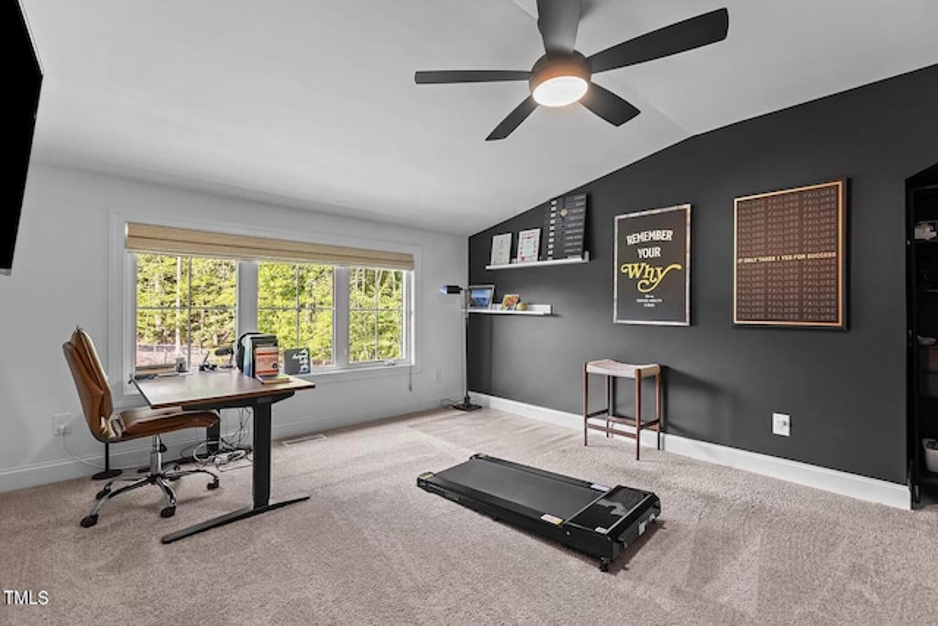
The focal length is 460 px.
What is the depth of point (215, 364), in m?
3.76
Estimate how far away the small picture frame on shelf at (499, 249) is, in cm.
526.0
